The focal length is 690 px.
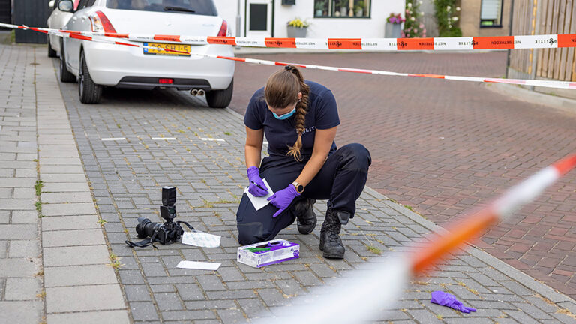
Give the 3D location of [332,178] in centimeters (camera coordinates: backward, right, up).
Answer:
(-436, 28, -10)

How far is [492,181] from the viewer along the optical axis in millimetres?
6508

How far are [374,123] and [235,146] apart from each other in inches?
113

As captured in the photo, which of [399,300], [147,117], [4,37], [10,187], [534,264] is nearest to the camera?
[399,300]

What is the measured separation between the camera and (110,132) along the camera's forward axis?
305 inches

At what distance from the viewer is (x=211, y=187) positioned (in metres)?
5.71

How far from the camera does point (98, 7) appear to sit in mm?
9141

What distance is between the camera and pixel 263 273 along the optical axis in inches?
154

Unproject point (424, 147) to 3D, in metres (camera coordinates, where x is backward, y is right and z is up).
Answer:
(-8.05, 1.59, 0.17)

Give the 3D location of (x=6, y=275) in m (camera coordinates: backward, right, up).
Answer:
(-3.66, -1.49, -0.60)

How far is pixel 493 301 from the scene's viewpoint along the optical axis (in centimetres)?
371

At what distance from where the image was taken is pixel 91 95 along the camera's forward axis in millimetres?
9383

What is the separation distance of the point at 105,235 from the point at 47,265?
1.91 feet

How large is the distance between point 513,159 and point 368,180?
6.54 ft

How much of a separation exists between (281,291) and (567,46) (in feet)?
9.51

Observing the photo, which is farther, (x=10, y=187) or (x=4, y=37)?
(x=4, y=37)

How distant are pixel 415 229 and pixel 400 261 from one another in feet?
2.29

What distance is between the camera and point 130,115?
353 inches

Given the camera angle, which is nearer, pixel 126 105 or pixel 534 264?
pixel 534 264

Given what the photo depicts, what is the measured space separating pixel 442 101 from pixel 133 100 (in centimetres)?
542

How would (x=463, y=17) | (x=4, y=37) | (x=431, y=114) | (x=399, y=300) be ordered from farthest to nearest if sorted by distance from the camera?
(x=463, y=17)
(x=4, y=37)
(x=431, y=114)
(x=399, y=300)

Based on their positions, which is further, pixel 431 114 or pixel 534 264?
pixel 431 114

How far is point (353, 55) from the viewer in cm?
2270
